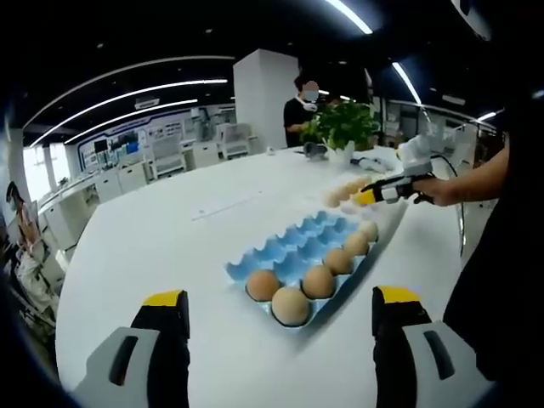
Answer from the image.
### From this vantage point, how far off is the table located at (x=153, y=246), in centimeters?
33 cm.

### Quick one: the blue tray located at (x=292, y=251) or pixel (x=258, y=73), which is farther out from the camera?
Pixel (x=258, y=73).

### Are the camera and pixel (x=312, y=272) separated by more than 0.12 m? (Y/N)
Y.

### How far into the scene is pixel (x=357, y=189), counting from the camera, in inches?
18 in.

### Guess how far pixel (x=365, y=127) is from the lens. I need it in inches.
29 in.

